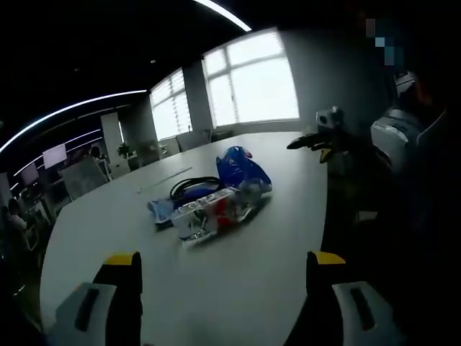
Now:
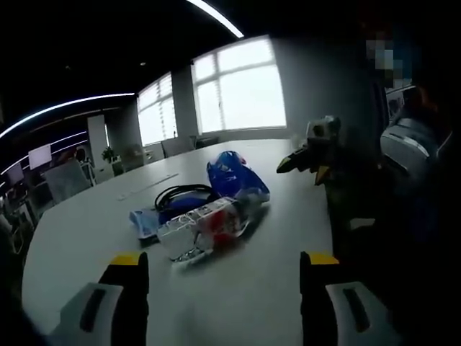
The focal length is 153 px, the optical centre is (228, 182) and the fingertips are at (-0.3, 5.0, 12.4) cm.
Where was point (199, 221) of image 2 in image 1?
[205, 207]
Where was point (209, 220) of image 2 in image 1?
[213, 206]
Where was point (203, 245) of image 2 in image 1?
[209, 227]
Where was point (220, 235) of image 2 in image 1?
[223, 219]
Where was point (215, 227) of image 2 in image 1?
[219, 212]
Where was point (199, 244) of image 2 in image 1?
[205, 226]
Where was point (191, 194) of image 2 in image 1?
[203, 185]
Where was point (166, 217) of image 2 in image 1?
[179, 204]
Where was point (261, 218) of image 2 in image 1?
[262, 206]
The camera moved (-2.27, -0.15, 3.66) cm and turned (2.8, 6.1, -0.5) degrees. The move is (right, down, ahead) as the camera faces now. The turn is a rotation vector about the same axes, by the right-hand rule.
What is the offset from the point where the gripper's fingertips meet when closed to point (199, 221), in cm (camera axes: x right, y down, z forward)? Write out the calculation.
Match in image 1: (205, 207)
Lens distortion: too large to triangulate
Depth by eye ≈ 18.8 cm
Right of the camera ≈ -3.7 cm
Down from the camera ≈ 4.9 cm
Offset = (right, down, depth) − fingertips = (-3.7, 4.9, 18.8) − (-0.3, 5.0, 12.4) = (-3.4, -0.1, 6.4) cm
Between the fingers? no
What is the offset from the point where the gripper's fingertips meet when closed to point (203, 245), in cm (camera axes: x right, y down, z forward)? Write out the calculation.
Match in image 1: (209, 227)
Lens distortion: too large to triangulate
Depth by eye ≈ 18.8 cm
Right of the camera ≈ -3.3 cm
Down from the camera ≈ 8.2 cm
Offset = (right, down, depth) − fingertips = (-3.3, 8.2, 18.8) − (-0.3, 5.0, 12.4) = (-3.0, 3.2, 6.4) cm
Between the fingers? no
